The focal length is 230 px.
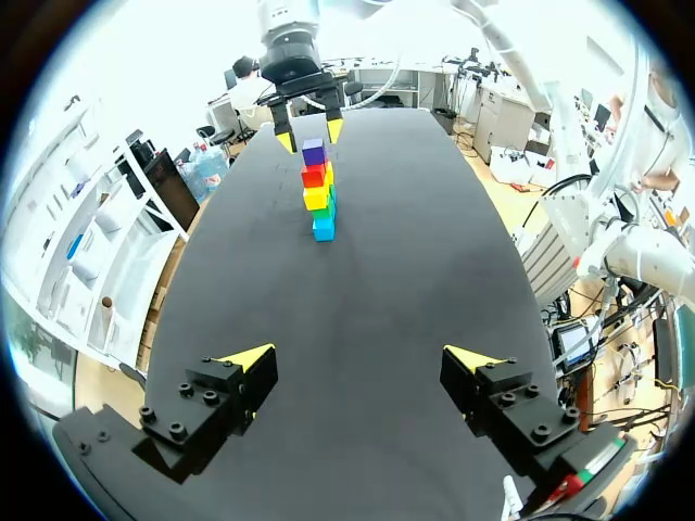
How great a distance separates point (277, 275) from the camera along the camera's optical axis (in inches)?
13.88

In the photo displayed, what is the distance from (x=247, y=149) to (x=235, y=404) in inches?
32.22

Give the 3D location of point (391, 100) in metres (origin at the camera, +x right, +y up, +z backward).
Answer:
(0.424, 2.095, -2.324)

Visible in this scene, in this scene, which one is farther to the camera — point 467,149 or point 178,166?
point 467,149

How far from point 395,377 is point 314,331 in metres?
0.12

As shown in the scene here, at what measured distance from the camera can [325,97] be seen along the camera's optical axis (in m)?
0.25

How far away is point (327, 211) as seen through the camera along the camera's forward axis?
35.5cm

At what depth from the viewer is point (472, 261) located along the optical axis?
341 millimetres

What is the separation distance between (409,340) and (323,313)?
12.4cm

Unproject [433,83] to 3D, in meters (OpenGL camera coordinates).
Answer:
(0.975, 2.350, -2.121)

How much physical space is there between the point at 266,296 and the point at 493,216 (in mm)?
443

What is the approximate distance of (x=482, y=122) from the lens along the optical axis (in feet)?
5.38

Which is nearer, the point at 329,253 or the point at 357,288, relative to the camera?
the point at 357,288

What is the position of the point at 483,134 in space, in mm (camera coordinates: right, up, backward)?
(1215, 1273, -1695)

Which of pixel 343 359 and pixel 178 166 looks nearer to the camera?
pixel 343 359

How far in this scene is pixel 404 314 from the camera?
0.30 m

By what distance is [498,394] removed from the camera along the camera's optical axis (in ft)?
0.20

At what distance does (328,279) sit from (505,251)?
310 millimetres

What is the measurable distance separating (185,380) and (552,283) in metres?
0.91

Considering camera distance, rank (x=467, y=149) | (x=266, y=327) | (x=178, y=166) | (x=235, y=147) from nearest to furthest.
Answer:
(x=266, y=327)
(x=178, y=166)
(x=467, y=149)
(x=235, y=147)

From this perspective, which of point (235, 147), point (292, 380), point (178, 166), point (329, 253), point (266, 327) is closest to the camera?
point (292, 380)

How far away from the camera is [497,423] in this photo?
50mm

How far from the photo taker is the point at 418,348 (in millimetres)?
273
